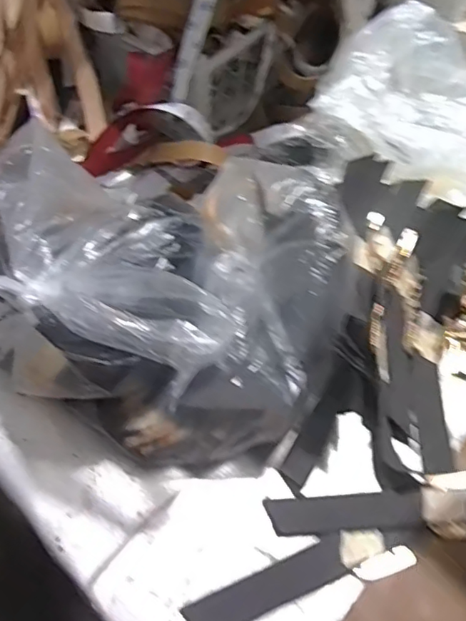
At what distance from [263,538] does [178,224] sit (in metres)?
0.260

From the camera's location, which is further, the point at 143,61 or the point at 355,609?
the point at 143,61

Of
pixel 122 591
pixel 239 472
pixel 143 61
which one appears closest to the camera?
pixel 122 591

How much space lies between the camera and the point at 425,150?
25.15 inches

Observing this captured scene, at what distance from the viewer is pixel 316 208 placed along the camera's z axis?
0.465m

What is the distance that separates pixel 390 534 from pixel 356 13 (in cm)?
63.1

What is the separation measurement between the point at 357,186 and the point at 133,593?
17.58 inches

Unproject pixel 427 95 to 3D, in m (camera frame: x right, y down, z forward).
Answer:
(0.249, -0.276, 0.716)

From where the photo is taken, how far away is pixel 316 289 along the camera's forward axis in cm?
44.2

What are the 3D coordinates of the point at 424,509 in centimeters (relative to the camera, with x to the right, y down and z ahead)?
(15.2, 15.8, 45.0)

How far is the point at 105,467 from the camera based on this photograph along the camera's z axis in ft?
1.538

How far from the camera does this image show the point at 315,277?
0.439 meters

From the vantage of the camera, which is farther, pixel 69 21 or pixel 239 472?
pixel 69 21

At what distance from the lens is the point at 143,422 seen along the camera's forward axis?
46.5 cm

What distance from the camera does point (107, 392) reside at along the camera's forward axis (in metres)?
0.423

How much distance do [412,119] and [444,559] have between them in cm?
49.4

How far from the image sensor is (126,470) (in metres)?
0.468

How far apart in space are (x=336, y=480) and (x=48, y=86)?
616mm

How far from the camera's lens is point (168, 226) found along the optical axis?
0.456 m

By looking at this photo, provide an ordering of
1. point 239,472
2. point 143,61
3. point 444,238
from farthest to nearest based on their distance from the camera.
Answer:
point 143,61 > point 444,238 > point 239,472

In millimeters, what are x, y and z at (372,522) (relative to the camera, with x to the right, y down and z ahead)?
(111, 169, 449)

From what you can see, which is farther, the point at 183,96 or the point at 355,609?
the point at 183,96

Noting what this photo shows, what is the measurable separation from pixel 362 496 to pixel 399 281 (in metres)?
0.218
